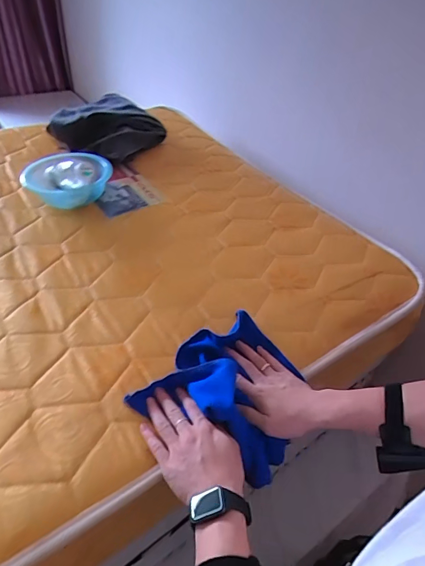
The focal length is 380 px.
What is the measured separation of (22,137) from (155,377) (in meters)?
0.965

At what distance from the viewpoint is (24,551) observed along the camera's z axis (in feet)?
1.403

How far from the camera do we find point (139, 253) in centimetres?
79.9

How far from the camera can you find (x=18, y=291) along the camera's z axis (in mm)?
703

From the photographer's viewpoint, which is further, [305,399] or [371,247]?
[371,247]

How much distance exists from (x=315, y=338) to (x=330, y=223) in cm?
34.9

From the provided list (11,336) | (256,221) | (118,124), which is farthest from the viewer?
(118,124)

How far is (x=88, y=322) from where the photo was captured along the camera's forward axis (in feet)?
2.143

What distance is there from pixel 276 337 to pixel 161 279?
10.00 inches

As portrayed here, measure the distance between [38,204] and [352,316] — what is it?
2.542ft

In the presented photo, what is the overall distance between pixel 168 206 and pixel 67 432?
1.911 feet

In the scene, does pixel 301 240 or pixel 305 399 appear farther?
pixel 301 240

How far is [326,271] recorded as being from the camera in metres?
0.785

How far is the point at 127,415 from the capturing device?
0.541m

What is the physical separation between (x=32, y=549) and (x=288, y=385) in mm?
381

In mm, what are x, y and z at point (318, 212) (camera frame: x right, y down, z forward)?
(262, -173, 925)

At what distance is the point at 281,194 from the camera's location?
0.962 m

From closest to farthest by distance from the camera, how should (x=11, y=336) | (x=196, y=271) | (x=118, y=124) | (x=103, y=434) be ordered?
(x=103, y=434) < (x=11, y=336) < (x=196, y=271) < (x=118, y=124)

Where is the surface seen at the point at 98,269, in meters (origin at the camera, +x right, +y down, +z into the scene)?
(-0.233, -0.027, 0.763)

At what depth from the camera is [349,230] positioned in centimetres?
89.4

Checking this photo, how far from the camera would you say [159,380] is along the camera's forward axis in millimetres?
569

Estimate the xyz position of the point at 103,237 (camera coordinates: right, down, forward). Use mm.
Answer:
(-238, -100, 821)

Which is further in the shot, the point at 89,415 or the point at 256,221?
the point at 256,221
